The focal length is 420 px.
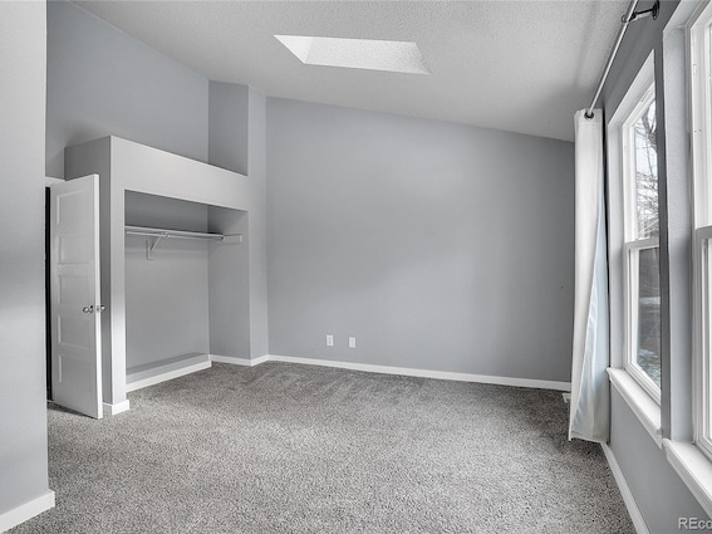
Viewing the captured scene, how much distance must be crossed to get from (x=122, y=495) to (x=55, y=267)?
2059mm

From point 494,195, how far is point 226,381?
127 inches

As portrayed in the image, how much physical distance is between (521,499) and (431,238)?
263cm

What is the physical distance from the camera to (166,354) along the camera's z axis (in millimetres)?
4467

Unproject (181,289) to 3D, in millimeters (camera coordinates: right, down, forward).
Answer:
(-1921, 249, 4630)

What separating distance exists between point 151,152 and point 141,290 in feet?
4.54

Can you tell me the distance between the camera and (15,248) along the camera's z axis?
1.97m

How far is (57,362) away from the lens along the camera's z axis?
3422mm

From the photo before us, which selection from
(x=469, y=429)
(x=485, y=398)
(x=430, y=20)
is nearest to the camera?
(x=430, y=20)

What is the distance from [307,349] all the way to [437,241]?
6.39 feet

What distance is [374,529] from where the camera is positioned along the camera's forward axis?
187 centimetres

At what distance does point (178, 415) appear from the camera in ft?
10.8

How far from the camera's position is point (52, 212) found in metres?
3.36

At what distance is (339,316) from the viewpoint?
15.4 feet

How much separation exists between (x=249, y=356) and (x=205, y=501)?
8.84ft

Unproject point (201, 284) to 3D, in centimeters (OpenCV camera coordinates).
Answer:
(-180, 21, 491)

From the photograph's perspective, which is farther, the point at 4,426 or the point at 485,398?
the point at 485,398

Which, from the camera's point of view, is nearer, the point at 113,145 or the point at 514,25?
the point at 514,25

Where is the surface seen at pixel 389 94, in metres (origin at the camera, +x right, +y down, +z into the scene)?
(0.30, -1.53, 3.73)

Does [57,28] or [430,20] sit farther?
[57,28]

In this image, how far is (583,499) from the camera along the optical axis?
2.10 metres

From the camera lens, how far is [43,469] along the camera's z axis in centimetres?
206

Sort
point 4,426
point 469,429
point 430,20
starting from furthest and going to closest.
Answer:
1. point 469,429
2. point 430,20
3. point 4,426
